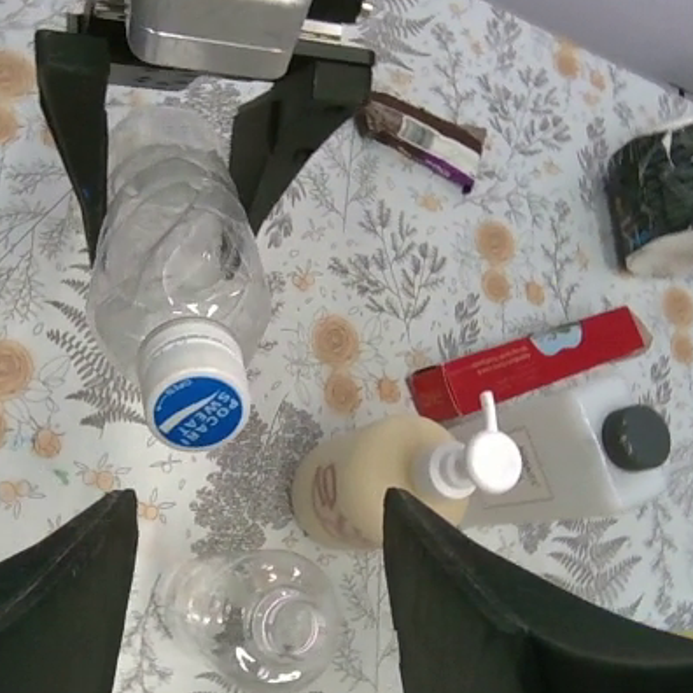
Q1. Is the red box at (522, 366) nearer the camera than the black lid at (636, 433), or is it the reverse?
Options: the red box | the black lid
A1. the black lid

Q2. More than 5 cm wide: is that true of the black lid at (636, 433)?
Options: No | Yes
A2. No

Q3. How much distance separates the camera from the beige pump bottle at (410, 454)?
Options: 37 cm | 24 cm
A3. 37 cm

